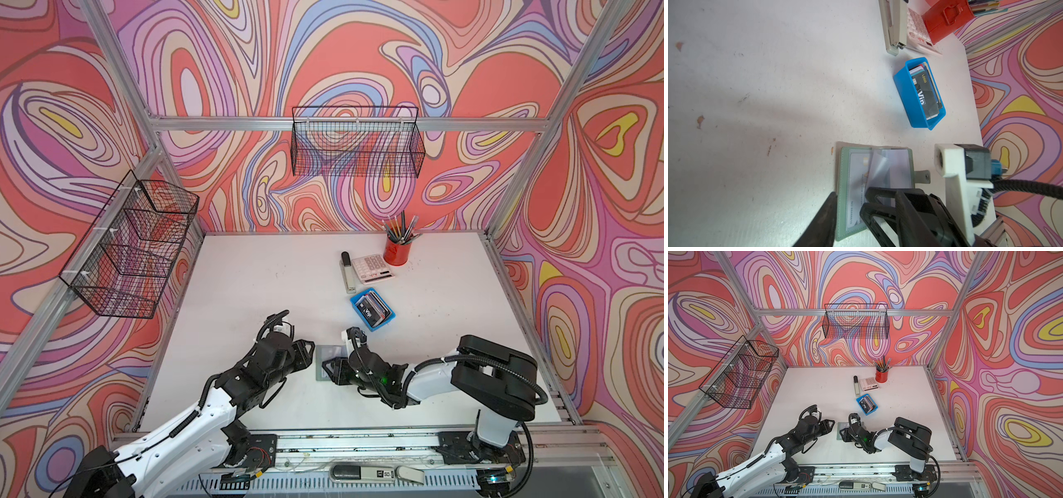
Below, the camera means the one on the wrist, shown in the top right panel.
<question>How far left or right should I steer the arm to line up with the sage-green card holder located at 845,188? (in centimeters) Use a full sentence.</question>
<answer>To line the gripper up with the sage-green card holder located at 845,188, it needs to move 2.6 centimeters to the left.</answer>
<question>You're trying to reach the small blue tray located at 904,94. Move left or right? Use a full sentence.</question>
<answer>The small blue tray located at 904,94 is positioned to the gripper's right.</answer>
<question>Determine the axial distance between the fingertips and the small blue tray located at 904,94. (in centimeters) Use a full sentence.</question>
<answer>In the gripper's forward direction, the gap from the tips to the small blue tray located at 904,94 measures 21.0 centimeters.</answer>
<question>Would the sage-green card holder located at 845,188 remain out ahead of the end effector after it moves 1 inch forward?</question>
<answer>yes</answer>
